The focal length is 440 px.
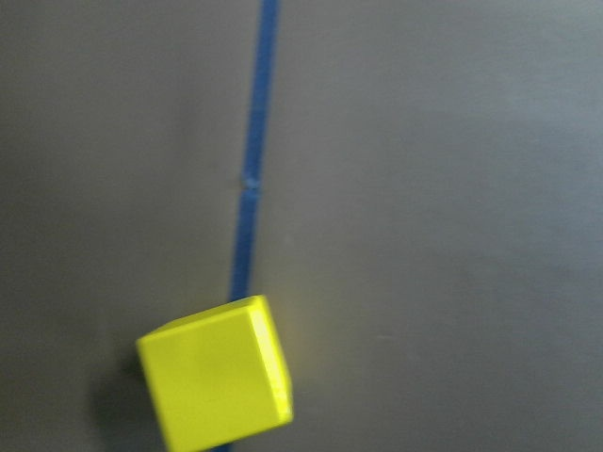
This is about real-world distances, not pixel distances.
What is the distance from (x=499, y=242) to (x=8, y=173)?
25.7cm

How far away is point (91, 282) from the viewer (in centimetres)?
22.2

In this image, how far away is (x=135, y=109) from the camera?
0.228 metres

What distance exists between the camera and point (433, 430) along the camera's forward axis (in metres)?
0.223

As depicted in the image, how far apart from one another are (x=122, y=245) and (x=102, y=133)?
0.059 meters

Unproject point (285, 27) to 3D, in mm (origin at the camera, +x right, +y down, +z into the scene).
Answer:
(-9, -107, 234)

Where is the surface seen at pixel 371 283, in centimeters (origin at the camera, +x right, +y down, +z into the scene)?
(3.6, 2.9, 22.7)

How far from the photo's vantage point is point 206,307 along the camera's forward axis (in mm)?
223

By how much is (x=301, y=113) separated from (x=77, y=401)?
0.608ft

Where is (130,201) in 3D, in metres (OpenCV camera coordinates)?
(-0.088, -0.014, 0.225)

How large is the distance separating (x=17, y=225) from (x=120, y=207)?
5.2 cm

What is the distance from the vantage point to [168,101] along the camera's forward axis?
9.01 inches

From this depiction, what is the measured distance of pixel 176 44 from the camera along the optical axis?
0.231 meters

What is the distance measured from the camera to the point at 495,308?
0.750ft

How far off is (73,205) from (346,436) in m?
0.182

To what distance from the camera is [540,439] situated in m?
0.225

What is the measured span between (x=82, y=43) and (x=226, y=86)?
0.258 ft

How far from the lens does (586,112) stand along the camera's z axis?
0.237 meters

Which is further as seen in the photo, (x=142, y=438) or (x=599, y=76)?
(x=599, y=76)
